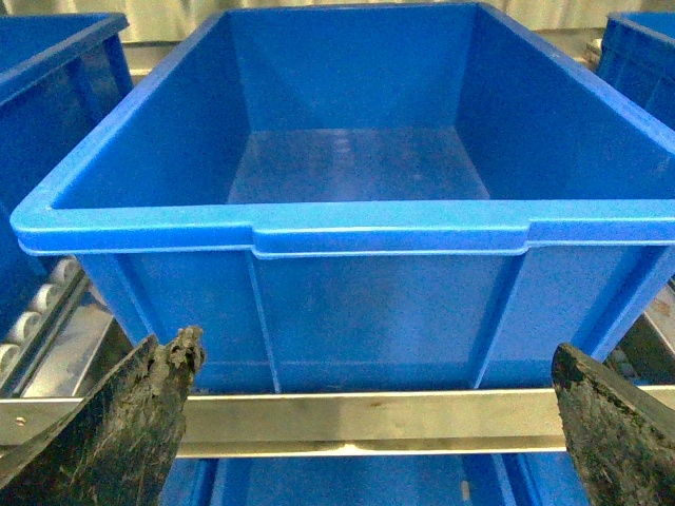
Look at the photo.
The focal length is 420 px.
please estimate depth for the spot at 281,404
10.6 inches
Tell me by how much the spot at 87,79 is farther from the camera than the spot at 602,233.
12.1 inches
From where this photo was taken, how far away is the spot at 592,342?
9.7 inches
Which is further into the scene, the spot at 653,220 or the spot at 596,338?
the spot at 596,338
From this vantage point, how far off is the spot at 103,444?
2.7 inches
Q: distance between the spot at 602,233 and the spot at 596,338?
3.6 inches
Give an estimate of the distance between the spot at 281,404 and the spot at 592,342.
7.6 inches
